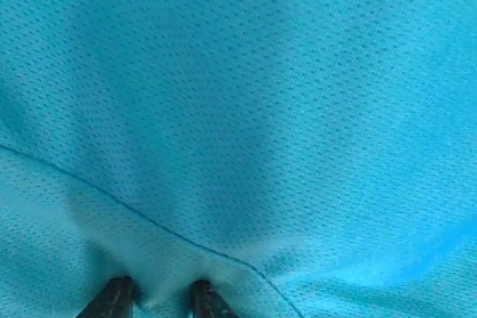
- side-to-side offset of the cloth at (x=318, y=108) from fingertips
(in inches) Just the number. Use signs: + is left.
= -1.5
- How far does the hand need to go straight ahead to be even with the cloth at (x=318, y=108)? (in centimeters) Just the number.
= 1.8
